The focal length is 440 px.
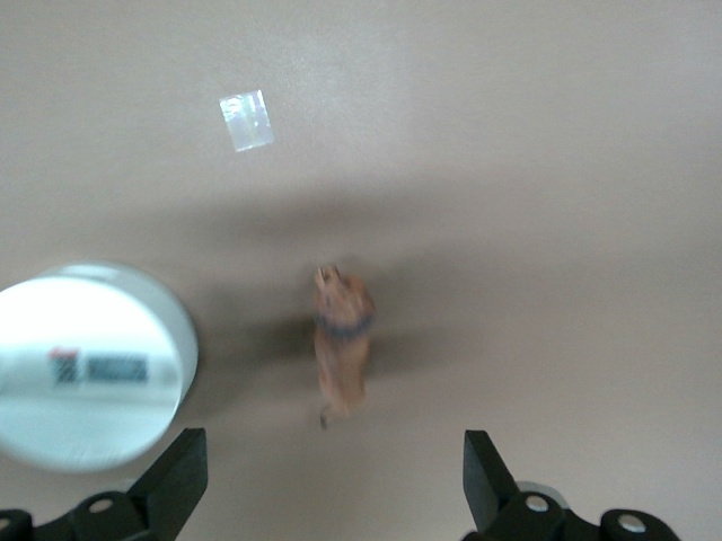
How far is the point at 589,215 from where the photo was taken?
28.9cm

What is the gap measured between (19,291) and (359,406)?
0.704 ft

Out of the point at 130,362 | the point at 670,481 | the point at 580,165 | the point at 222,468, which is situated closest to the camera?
the point at 130,362

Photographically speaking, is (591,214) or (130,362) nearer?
(130,362)

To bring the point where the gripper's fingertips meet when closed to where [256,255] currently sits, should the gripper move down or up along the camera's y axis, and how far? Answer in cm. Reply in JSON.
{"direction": "up", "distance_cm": 7.5}

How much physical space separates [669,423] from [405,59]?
341 mm

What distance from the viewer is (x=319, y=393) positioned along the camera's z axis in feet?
0.99

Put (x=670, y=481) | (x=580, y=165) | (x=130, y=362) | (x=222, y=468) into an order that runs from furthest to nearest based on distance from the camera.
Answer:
(x=670, y=481)
(x=222, y=468)
(x=580, y=165)
(x=130, y=362)

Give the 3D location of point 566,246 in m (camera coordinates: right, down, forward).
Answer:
(0.136, -0.020, 0.293)

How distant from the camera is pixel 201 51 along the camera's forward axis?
236 millimetres

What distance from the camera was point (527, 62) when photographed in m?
0.26

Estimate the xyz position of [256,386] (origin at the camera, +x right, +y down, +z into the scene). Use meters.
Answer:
(-0.073, 0.075, 0.296)

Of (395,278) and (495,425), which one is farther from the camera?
(495,425)

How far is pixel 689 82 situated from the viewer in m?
0.27

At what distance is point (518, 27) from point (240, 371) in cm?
27.3

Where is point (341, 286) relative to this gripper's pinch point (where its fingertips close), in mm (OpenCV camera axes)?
(-1, -56, 57)

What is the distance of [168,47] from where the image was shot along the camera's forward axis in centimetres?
23.4

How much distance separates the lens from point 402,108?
0.26 metres

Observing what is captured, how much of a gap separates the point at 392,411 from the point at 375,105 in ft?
0.68

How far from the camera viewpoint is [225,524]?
0.33 meters

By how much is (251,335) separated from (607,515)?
0.23m

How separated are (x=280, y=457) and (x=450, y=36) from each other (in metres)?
0.30

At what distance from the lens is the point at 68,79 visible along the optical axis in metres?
0.23

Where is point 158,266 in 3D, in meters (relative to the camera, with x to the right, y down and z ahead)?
(-0.126, -0.005, 0.267)

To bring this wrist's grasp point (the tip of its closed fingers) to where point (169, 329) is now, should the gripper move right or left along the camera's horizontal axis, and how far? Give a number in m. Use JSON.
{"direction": "left", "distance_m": 0.102}

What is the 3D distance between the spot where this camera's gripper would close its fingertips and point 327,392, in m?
0.10

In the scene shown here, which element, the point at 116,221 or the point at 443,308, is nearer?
the point at 116,221
